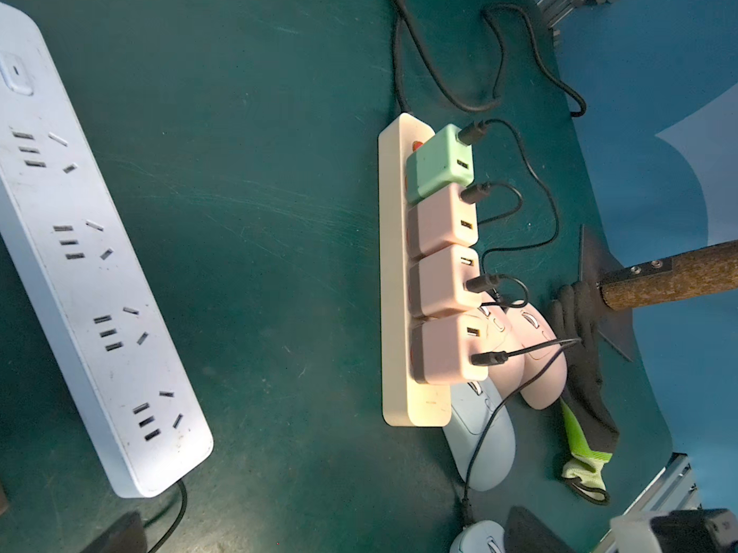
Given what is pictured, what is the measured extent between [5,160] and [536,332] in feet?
1.317

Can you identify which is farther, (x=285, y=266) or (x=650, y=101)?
(x=650, y=101)

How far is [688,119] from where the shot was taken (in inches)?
22.42

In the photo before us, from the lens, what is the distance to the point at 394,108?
364 mm

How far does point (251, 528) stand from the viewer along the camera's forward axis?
0.627ft

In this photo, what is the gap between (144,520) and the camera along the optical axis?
0.161 metres

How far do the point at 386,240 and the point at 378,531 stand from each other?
206 mm

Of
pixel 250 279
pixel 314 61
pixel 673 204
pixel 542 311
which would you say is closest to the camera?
pixel 250 279

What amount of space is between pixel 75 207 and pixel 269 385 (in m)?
0.137

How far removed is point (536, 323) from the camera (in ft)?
1.227

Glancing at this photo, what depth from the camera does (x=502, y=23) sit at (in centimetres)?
54.6

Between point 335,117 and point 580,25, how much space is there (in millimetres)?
540

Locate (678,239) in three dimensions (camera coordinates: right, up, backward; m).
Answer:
(0.438, 0.045, -0.584)

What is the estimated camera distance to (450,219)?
25.5 cm

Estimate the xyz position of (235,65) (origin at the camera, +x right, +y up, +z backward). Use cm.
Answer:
(-9.9, 14.3, -26.5)

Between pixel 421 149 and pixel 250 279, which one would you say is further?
pixel 421 149

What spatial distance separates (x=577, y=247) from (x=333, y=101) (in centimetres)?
38.8

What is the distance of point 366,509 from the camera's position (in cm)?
24.0

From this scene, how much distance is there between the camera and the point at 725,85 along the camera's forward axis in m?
0.546

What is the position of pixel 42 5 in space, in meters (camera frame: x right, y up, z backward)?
(-0.185, 0.143, -0.195)

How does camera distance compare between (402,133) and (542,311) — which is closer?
(402,133)

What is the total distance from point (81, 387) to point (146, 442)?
0.121 feet

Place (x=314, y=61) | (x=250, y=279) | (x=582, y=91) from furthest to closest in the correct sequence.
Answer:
(x=582, y=91), (x=314, y=61), (x=250, y=279)
